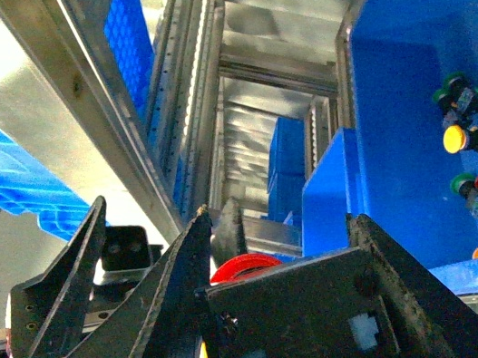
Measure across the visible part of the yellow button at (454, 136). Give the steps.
Real size ≈ 3.6 cm
Edges: (454, 125), (454, 152)
Apparent size = 152 - 125 = 27 px
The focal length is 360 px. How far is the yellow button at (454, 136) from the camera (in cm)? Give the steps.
Depth = focal length * real size / apparent size = 360 * 3.6 / 27 = 48.0 cm
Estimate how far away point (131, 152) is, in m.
0.38
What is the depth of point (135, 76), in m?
0.55
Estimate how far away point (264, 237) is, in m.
1.05
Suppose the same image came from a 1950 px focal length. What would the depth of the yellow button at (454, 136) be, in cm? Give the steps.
Depth = focal length * real size / apparent size = 1950 * 3.6 / 27 = 260.0 cm
